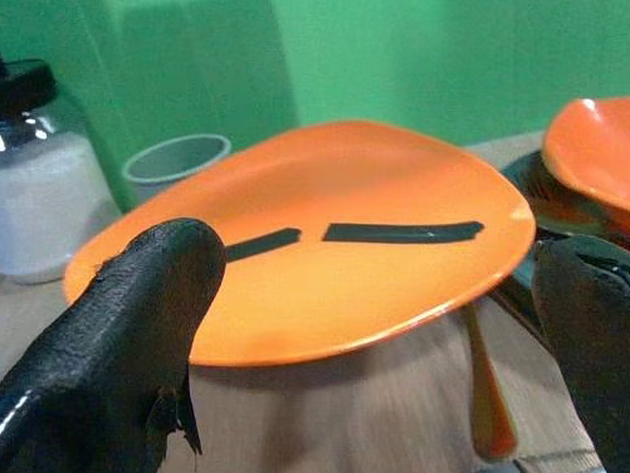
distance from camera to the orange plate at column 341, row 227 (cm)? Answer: Roughly 27.0 cm from the viewpoint.
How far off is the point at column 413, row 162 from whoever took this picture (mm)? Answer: Its depth is about 323 mm.
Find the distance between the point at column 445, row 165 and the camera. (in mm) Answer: Somewhere near 304 mm.
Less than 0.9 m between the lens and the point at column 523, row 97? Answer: Yes
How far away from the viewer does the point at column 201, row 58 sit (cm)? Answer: That's 43.5 cm.
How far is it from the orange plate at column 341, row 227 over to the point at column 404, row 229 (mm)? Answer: 34 mm or so.
